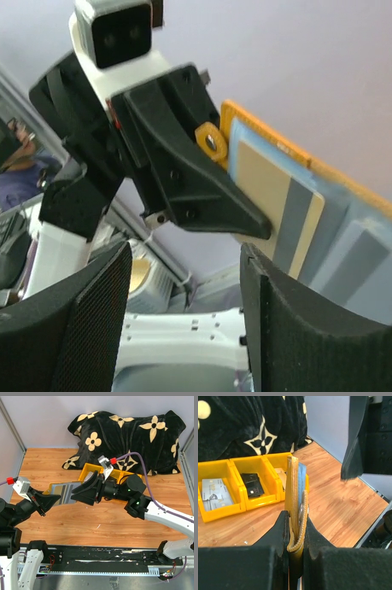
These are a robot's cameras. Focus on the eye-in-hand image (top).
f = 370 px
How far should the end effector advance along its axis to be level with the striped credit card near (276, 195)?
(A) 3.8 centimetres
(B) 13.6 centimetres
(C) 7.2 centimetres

A

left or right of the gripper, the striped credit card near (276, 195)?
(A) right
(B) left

A

